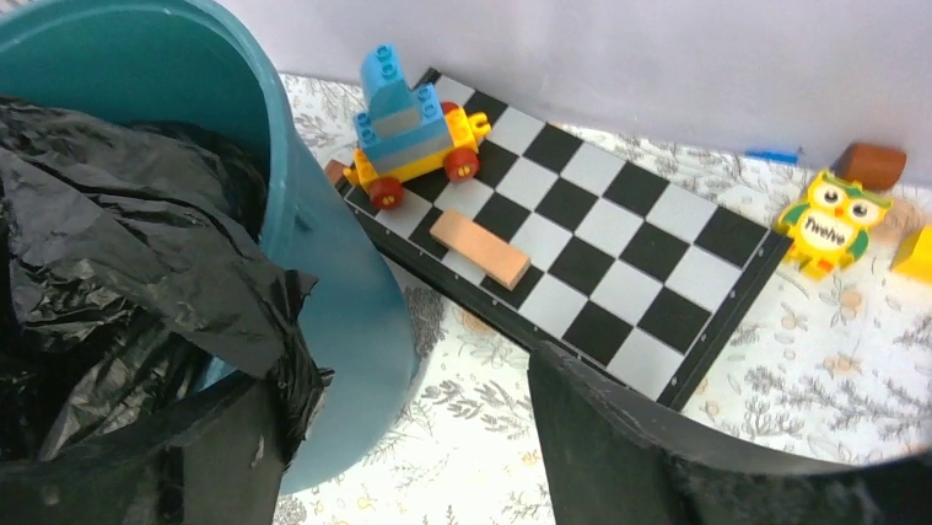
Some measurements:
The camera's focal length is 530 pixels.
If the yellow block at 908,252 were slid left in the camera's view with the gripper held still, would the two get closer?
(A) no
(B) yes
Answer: B
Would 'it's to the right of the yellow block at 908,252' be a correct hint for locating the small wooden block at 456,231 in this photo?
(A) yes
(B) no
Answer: B
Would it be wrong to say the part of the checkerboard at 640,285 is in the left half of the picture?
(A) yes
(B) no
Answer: A
